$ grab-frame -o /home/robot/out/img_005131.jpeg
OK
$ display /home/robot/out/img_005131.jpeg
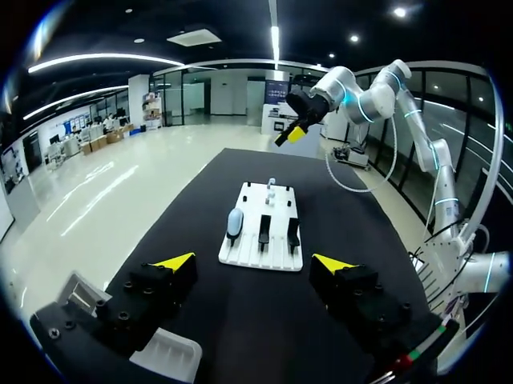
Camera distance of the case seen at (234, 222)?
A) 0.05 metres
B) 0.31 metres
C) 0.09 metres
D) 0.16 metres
B
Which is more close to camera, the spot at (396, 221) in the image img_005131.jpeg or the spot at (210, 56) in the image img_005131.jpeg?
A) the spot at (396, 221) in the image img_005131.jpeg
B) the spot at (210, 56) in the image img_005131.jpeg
A
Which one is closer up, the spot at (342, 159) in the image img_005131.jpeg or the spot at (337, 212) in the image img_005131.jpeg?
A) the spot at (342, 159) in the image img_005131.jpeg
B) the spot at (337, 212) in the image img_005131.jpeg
B
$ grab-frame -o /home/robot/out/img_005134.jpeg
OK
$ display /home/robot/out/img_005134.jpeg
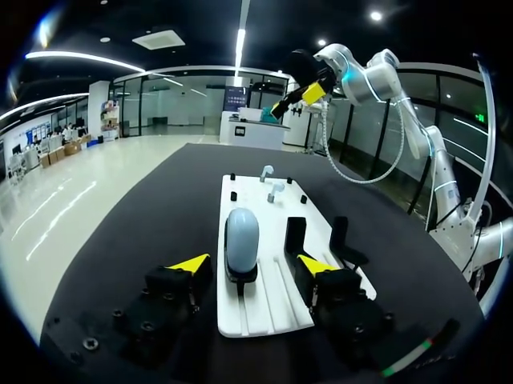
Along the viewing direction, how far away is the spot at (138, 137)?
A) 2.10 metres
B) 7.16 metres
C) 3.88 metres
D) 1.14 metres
C
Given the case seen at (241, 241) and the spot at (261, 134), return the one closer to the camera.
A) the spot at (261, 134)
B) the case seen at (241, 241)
B
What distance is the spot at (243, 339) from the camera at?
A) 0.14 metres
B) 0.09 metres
B
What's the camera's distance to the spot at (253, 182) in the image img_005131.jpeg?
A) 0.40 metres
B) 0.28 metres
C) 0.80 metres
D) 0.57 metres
D
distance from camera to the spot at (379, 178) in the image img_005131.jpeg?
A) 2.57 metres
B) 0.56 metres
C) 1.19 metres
A
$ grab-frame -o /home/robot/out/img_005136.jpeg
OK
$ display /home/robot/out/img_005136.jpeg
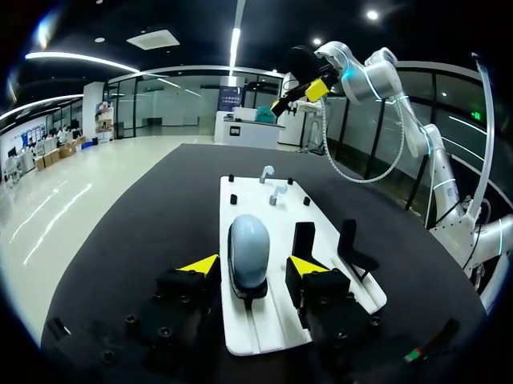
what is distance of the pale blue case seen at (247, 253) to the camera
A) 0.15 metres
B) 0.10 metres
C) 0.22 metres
B
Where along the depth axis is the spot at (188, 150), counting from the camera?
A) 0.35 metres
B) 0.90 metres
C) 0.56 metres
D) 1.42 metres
C
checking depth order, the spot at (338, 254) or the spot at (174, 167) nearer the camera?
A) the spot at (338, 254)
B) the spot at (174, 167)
A
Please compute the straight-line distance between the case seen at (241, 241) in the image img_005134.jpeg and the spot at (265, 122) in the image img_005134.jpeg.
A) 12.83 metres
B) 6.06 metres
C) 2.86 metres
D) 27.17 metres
C
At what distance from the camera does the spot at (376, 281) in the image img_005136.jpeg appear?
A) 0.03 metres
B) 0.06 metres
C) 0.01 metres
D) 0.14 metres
D
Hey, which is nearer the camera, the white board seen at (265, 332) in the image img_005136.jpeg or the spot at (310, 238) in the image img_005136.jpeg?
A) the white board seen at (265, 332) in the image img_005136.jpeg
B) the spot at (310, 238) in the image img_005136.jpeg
A
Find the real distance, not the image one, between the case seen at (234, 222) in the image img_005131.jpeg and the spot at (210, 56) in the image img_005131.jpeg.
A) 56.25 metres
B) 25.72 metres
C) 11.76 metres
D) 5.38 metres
D
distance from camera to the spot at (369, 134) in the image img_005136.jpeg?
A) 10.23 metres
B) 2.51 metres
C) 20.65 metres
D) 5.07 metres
B
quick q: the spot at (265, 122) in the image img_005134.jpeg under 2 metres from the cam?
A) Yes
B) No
B
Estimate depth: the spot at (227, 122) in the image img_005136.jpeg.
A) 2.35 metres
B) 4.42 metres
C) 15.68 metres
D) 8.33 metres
A
